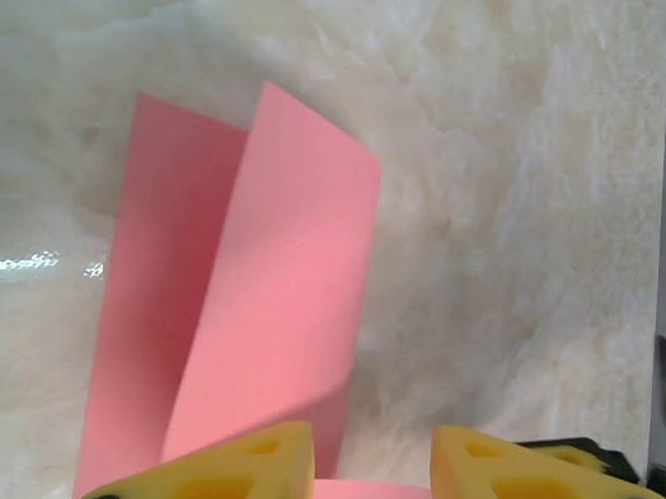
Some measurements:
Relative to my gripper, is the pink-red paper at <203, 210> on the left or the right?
left

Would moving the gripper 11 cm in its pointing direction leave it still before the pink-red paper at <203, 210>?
no

